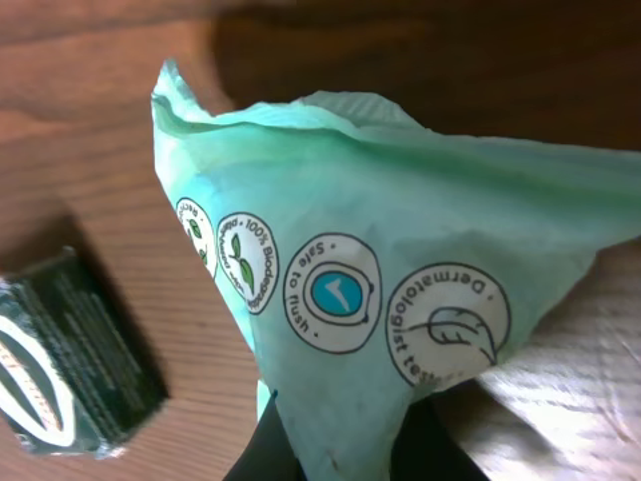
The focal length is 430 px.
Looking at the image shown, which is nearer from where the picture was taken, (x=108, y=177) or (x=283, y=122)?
(x=283, y=122)

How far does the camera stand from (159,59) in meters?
0.100

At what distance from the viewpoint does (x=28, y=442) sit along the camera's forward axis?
6.36 inches

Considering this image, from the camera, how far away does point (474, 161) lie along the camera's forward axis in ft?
0.231

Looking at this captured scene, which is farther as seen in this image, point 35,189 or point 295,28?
point 35,189

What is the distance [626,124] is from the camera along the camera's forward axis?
6.5 cm

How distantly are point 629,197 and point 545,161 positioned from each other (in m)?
0.014

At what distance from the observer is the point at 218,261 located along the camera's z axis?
0.080m

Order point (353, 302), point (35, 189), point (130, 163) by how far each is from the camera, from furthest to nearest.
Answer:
1. point (35, 189)
2. point (130, 163)
3. point (353, 302)

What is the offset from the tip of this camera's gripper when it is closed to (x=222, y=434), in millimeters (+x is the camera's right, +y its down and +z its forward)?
(-36, 31, 53)

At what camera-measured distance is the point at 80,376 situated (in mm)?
132

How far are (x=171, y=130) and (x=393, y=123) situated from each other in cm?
4.5

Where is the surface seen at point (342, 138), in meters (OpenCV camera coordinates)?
(0.004, -0.018, 0.076)

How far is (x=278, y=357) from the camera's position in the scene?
0.070 metres

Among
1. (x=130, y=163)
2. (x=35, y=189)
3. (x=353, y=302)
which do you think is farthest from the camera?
(x=35, y=189)

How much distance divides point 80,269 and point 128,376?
0.124 feet

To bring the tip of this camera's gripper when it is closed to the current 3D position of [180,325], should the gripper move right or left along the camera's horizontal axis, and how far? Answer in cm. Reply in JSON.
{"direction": "left", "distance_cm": 4.6}

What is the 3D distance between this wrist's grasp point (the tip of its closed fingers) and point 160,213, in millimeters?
67

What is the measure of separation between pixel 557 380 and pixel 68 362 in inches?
5.17

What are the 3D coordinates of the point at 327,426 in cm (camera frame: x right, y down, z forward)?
(0.1, 2.9, 6.7)

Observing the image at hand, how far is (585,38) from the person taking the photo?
63mm

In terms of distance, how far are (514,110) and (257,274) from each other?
2.03 inches

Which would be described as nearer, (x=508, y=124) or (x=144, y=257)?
(x=508, y=124)

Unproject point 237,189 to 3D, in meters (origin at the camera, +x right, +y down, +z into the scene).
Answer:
(-0.015, -0.009, 0.080)

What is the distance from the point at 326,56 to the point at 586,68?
0.044 meters

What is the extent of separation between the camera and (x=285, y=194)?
76mm

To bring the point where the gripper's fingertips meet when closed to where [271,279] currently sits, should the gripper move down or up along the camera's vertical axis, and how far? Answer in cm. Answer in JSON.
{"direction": "up", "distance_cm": 2.8}
